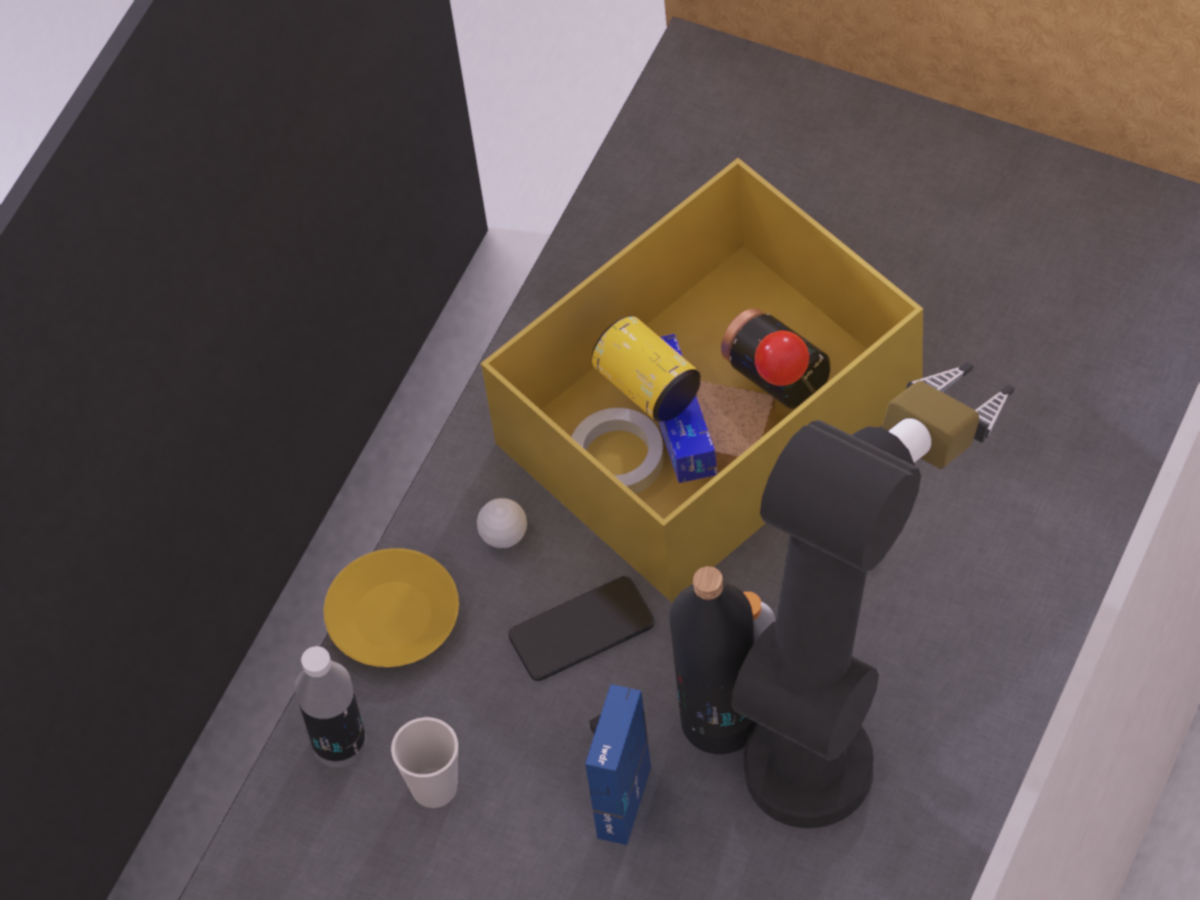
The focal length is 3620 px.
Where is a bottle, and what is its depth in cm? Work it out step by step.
Location: (330, 709)
Edge pixels: (302, 714), (355, 699)
Size in the image = √((355 - 302)² + (714 - 699)²) = 55 px
Real size ≈ 5.9 cm
Depth = focal length · real size / size in the image = 3620 · 5.9 / 55 = 388.3 cm
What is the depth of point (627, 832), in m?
3.913
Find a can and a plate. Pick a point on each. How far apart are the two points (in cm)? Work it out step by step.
Can: pixel (646, 369), depth ≈ 405.9 cm
Plate: pixel (391, 607), depth ≈ 410.1 cm
Gap across the image ≈ 39.4 cm
Depth gap = 410.1 - 405.9 = 4.2 cm
Total distance = √(gap across the image² + depth gap²) = √(39.4² + 4.2²) = 39.6 cm
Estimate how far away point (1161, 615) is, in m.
4.040
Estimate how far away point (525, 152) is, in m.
5.265
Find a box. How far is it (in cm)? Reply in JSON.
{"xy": [618, 764], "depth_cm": 378.1}
